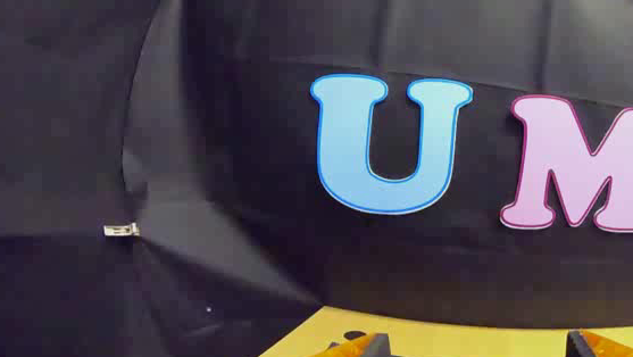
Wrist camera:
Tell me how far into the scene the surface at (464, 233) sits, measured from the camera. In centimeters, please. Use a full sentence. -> The distance between the lens and the surface at (464, 233) is 69.7 cm.
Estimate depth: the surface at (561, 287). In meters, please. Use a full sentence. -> The camera is separated from the surface at (561, 287) by 0.617 m.
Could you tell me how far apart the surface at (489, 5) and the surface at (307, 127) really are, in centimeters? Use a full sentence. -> The surface at (307, 127) lies at a distance from the surface at (489, 5) of about 48.8 cm.
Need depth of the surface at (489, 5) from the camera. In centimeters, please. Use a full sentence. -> The surface at (489, 5) has a depth from the camera of 61.3 cm.
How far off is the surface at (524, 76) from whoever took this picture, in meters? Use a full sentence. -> Seen from the camera, the surface at (524, 76) lies at a depth of 0.605 m.
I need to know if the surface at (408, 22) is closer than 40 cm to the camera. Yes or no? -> No
